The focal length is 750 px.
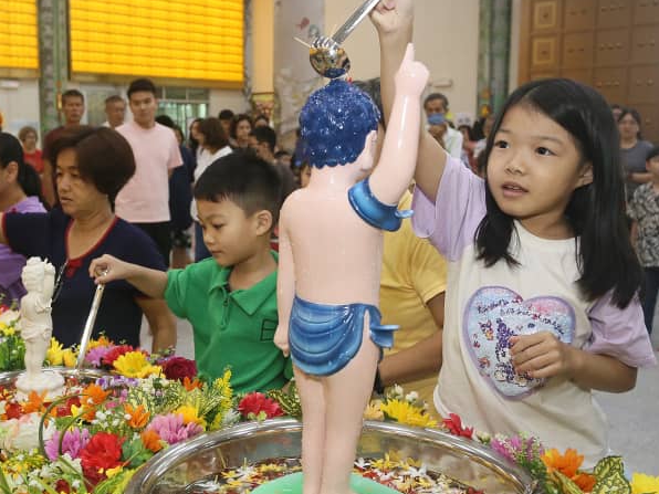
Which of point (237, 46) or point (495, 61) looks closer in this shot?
point (495, 61)

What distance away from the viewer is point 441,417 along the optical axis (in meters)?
1.45

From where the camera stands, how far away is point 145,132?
5.01 m

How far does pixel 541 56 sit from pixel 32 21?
21.8ft

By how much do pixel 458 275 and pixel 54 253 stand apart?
4.51 ft

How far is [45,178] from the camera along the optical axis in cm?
462

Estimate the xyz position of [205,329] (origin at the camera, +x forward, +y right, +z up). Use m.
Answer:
(1.80, -0.30, -0.20)

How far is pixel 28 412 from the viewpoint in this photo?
1198 mm

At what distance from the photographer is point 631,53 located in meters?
9.06

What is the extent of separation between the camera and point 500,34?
9.95m

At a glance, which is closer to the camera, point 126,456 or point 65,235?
point 126,456

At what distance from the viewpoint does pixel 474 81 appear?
10216 millimetres

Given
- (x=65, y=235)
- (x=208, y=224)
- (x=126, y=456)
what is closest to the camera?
(x=126, y=456)

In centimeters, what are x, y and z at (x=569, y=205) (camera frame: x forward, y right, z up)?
(138, 42, 7)

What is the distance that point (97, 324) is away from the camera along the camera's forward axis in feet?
7.07

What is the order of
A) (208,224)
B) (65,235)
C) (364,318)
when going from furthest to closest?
1. (65,235)
2. (208,224)
3. (364,318)

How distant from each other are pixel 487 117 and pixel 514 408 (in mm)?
8147

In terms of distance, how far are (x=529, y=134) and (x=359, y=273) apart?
52 centimetres

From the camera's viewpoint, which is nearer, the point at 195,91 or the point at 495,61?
the point at 495,61

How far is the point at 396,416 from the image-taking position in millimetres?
1183

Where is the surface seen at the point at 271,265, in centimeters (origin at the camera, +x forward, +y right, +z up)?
(174, -14, -4)

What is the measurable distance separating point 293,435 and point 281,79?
495 centimetres

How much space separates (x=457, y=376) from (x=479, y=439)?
0.31m
